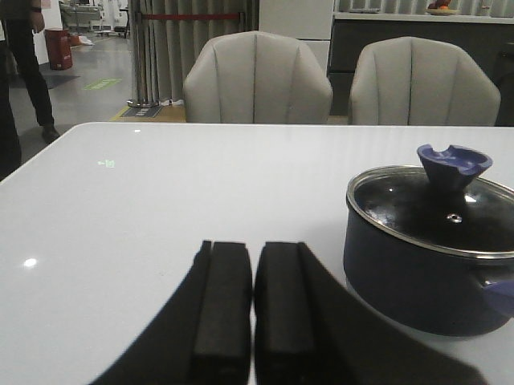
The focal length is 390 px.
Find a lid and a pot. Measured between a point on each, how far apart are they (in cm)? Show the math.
Lid: at (467, 220), depth ≈ 32.3 cm
Pot: at (429, 245), depth ≈ 30.4 cm
Difference in the image plane ≈ 4.2 cm
Depth difference = 32.3 − 30.4 = 1.9 cm
Distance = √(difference in the image plane² + depth difference²) = √(4.2² + 1.9²) = 4.6 cm
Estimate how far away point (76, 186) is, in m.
0.580
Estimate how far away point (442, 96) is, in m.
1.288
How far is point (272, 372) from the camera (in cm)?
7.8
